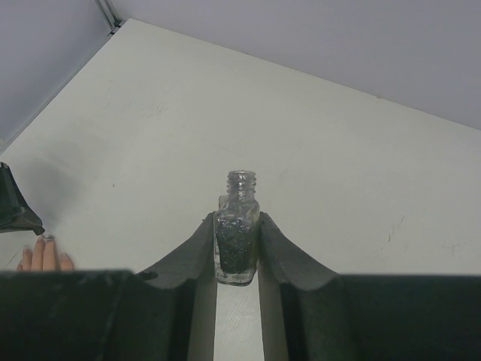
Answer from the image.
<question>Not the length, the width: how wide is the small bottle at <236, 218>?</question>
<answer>around 18 mm</answer>
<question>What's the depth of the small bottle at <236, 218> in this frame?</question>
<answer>around 115 mm</answer>
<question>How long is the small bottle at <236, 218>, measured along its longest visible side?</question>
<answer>around 46 mm</answer>
